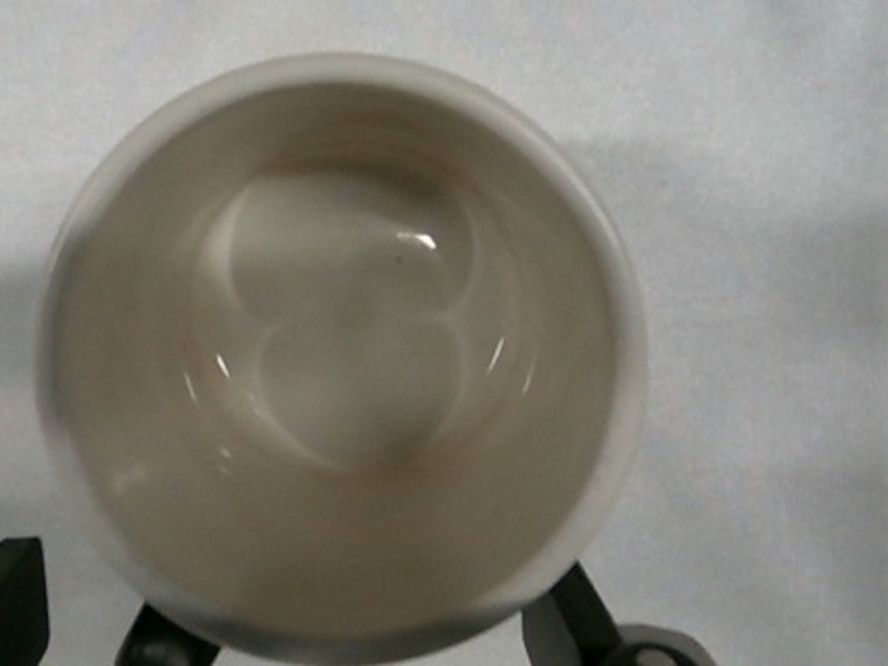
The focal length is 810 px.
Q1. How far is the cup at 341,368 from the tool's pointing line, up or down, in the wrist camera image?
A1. Approximately 28 mm up.

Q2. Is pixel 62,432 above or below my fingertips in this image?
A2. In the image, pixel 62,432 is above the fingertips.

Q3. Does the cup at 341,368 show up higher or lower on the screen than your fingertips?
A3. In the frame, the cup at 341,368 appears higher than the fingertips.

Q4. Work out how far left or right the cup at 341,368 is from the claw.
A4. Around 12 mm to the right.

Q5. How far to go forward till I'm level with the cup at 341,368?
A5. Roughly 34 mm ahead of the tips.

